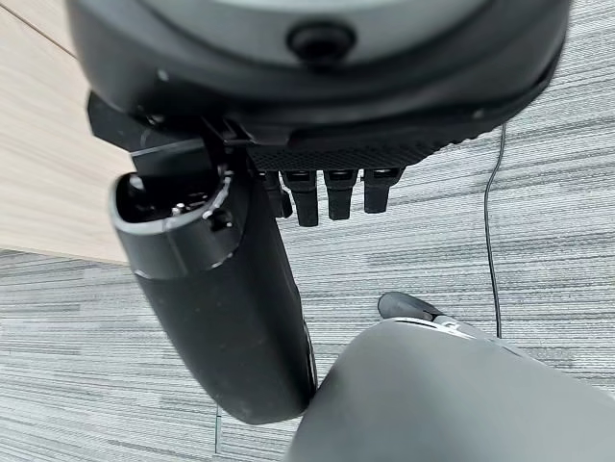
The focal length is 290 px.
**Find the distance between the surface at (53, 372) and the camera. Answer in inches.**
About 38.1 inches.

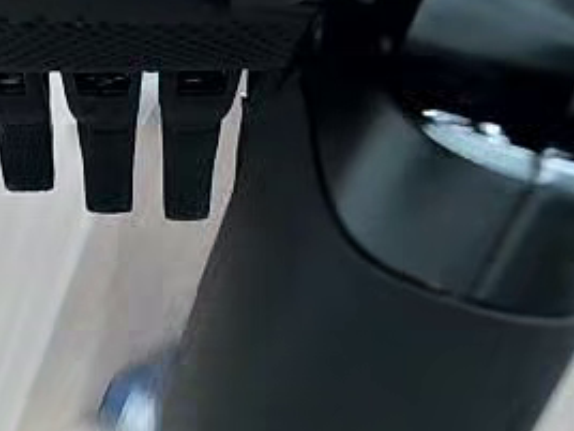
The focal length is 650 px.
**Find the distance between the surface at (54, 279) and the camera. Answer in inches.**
About 13.2 inches.

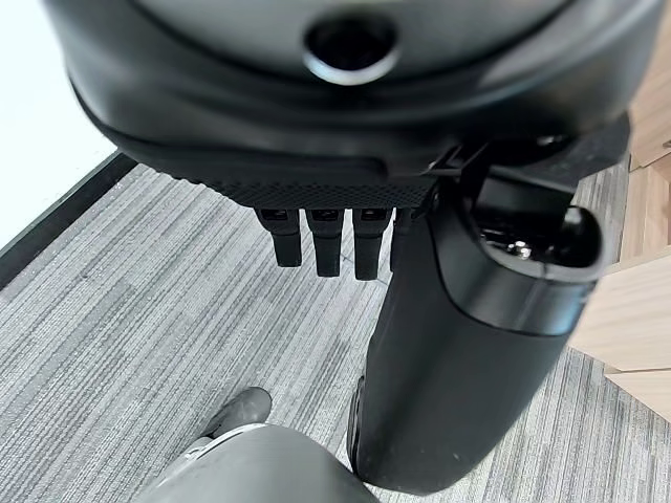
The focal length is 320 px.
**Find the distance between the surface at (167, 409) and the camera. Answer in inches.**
About 20.1 inches.

